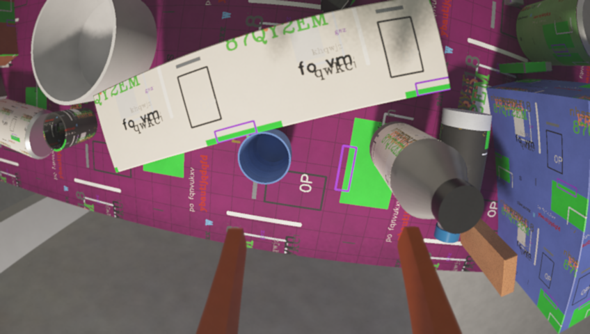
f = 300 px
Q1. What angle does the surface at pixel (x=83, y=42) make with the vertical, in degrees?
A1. 90°

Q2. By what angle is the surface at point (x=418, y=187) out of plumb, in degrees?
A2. 25°

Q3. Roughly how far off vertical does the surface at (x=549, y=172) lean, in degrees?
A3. 0°

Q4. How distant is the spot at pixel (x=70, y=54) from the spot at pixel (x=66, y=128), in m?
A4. 0.10m

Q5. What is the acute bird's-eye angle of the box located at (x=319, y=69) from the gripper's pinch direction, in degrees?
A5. 14°

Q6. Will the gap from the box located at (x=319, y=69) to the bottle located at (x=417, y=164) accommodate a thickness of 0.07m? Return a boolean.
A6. False

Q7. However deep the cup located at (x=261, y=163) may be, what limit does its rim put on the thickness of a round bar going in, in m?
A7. 0.04m

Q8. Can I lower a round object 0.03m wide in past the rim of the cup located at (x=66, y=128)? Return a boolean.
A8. True

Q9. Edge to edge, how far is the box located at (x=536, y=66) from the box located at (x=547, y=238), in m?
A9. 0.01m

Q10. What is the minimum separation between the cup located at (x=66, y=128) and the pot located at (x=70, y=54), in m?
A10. 0.02m

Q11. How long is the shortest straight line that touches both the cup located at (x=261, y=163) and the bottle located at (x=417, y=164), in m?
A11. 0.08m

